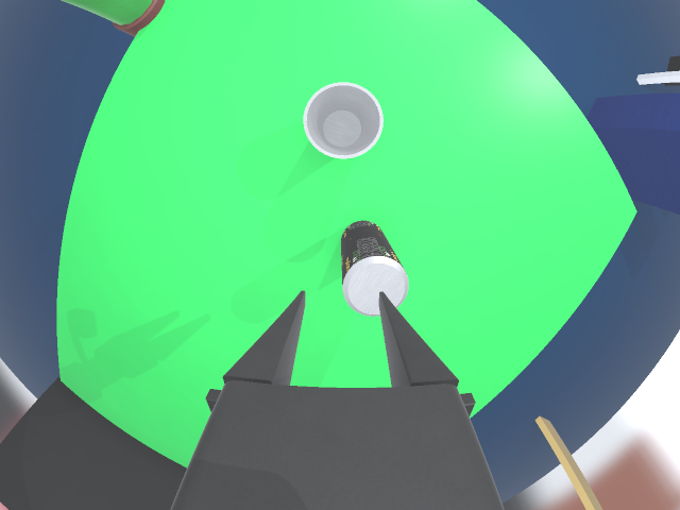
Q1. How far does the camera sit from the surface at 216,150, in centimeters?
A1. roughly 30.9 centimeters

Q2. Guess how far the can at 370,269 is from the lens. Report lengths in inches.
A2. roughly 8.5 inches

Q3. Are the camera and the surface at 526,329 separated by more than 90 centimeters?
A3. nope

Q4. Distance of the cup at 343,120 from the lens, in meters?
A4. roughly 0.298 meters

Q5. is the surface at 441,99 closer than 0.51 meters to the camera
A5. yep

